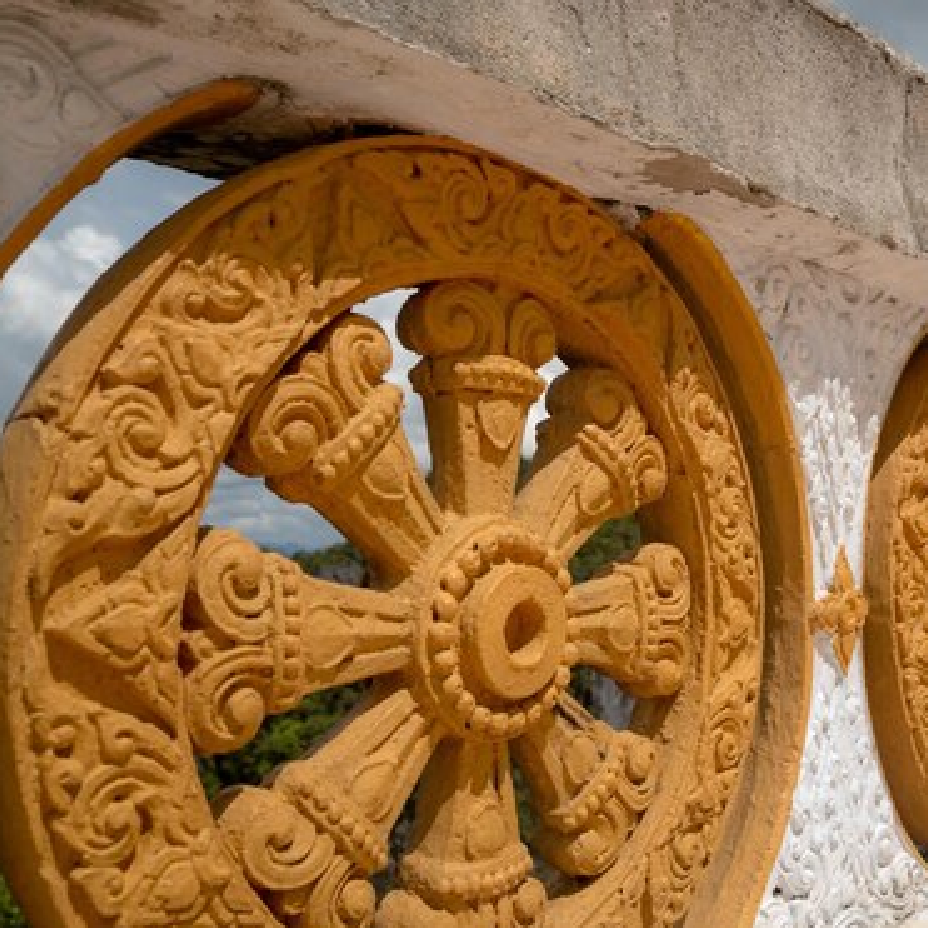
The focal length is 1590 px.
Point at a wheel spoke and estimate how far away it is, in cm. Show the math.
Pixel: (331, 821)
Edges: (278, 914), (403, 691)
Span in the image = √((403 - 278)² + (914 - 691)²) = 256 px
Physical span ≈ 21.5 cm
Depth = focal length × physical span / span in the image = 1590 × 21.5 / 256 = 133.5 cm
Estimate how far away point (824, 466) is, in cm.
178.9
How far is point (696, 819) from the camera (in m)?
1.613
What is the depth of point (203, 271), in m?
1.259
